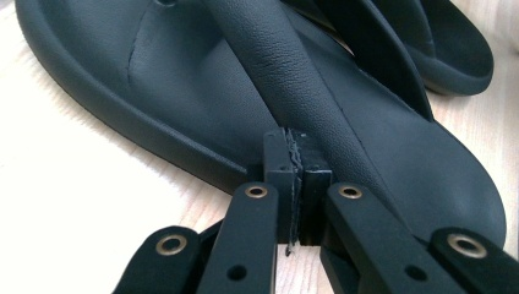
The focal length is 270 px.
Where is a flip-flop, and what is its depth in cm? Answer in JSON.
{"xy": [140, 58], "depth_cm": 12.2}
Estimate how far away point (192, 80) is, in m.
0.131
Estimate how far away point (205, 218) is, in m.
0.122
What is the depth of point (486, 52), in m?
0.239
